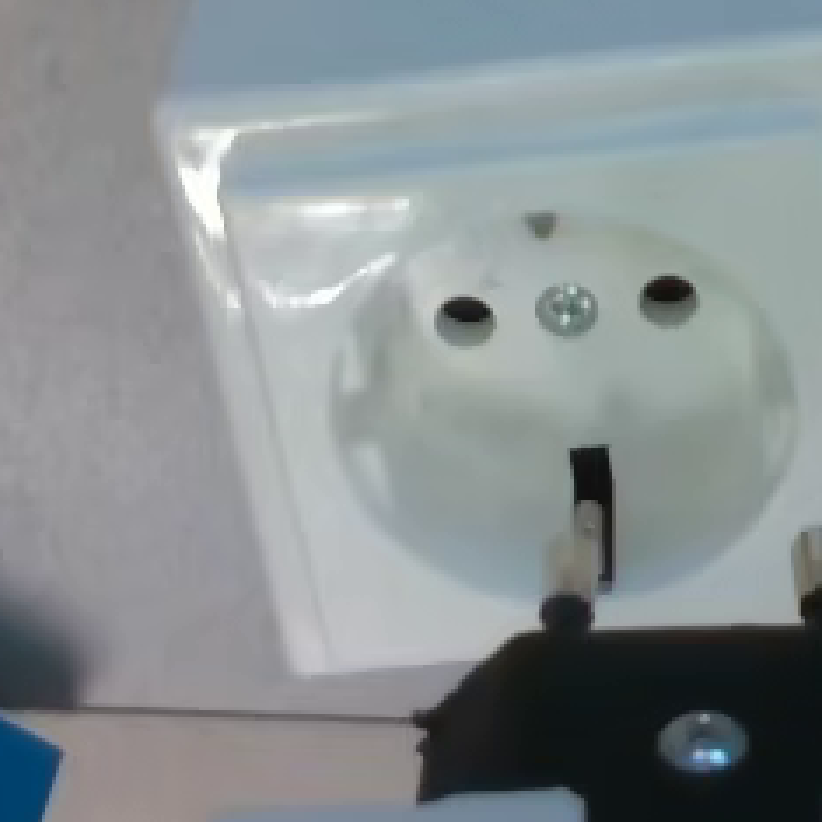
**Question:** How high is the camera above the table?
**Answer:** It's 20.4 cm up.

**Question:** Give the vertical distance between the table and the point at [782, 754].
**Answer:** Its height is 11.7 cm.

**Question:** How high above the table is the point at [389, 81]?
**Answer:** Its height is 4.4 cm.

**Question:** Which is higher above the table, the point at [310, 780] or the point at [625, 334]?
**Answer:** The point at [625, 334] is higher.

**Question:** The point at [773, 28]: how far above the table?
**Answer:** Its height is 4.2 cm.

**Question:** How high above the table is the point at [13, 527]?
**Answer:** It's 0.0 cm up.

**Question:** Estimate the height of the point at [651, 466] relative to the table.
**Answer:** It's 3.8 cm up.

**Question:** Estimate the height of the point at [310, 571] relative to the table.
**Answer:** Its height is 4.9 cm.

